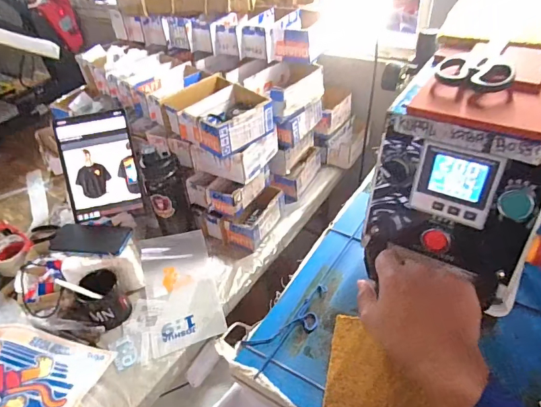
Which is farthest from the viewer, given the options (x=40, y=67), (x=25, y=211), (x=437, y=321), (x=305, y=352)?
(x=40, y=67)

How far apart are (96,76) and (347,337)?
0.960 m

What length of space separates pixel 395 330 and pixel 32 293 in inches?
33.21

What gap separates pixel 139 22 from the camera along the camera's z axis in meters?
1.152

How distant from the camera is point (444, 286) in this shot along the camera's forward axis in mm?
362

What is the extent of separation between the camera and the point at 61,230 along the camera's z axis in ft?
3.336

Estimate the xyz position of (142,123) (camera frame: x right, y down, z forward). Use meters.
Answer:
(-0.320, -0.199, 1.029)

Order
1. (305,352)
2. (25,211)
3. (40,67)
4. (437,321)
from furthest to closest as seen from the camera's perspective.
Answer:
(40,67) > (25,211) > (305,352) > (437,321)

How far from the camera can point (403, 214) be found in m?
0.415

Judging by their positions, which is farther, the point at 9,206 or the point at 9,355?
the point at 9,206

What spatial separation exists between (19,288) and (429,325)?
2.924 ft

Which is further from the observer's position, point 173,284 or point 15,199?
point 15,199

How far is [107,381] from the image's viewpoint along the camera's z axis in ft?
2.499

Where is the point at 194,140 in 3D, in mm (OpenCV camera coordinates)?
(-166, -137, 895)

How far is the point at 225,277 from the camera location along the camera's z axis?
0.925m

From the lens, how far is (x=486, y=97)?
377 millimetres

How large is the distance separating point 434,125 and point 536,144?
8.3 centimetres

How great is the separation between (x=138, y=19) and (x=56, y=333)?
84.3 cm

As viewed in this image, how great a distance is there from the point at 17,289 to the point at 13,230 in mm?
240

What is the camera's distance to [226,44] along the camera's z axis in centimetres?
105.1

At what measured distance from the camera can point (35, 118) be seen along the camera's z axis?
1.677 meters

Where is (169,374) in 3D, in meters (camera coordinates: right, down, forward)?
(-0.191, 0.322, 0.766)

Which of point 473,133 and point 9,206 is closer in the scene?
point 473,133
